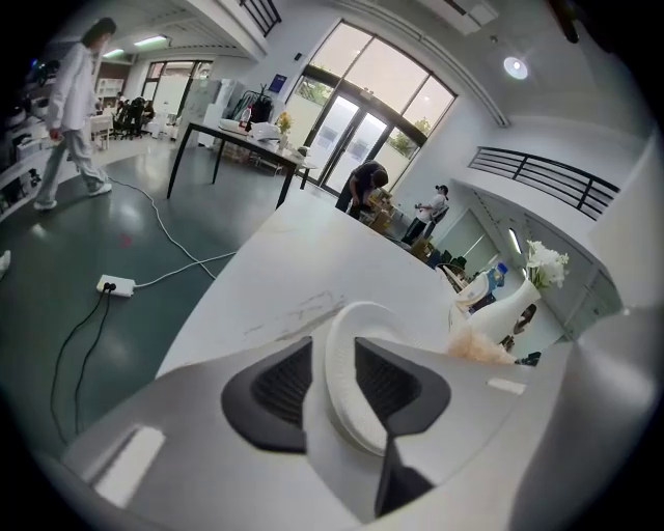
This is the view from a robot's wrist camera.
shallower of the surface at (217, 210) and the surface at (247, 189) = The surface at (217, 210).
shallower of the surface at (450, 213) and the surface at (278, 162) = The surface at (278, 162).
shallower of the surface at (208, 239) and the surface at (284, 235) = The surface at (284, 235).
